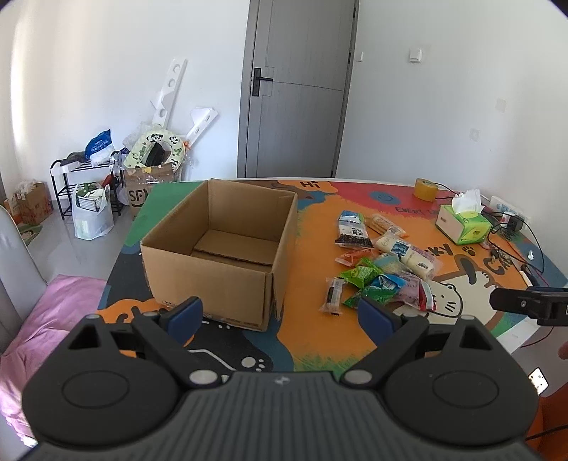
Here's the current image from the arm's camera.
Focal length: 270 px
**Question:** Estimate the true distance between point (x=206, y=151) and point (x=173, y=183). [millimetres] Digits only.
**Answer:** 1403

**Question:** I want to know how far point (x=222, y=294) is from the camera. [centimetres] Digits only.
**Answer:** 26.9

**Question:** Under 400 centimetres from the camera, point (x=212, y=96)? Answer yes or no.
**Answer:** yes

